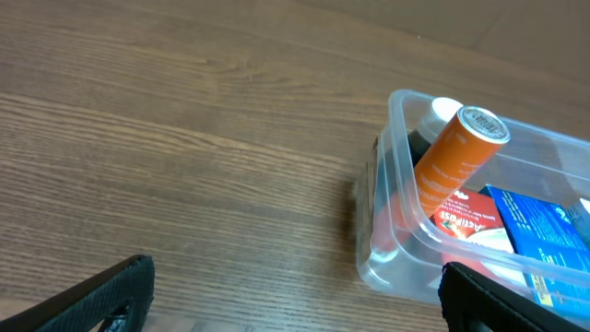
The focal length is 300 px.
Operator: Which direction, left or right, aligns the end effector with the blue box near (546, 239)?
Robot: Right
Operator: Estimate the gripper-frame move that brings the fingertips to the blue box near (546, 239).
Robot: 21.4 centimeters right, 9.4 centimeters down and 13.0 centimeters forward
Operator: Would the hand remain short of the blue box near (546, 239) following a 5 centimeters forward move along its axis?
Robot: Yes
